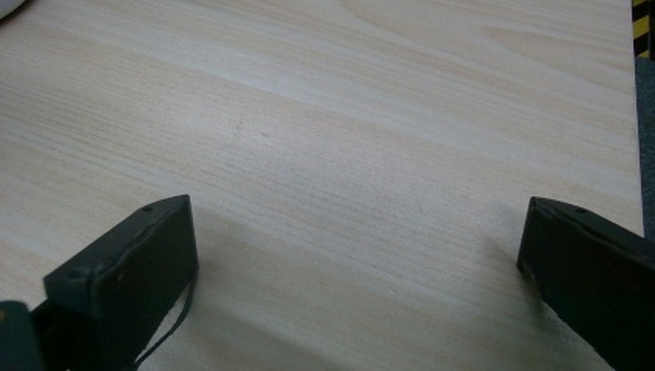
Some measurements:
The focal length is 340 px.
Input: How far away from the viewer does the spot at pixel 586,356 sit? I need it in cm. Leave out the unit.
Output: 8.9
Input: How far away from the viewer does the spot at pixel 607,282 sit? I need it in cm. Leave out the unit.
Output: 6.3
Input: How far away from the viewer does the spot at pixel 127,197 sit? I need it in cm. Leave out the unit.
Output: 11.1
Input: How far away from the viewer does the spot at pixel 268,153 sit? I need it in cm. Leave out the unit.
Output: 11.8
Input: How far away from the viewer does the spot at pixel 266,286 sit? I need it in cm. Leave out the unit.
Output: 9.8
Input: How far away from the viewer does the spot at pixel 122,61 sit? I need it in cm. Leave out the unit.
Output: 13.8
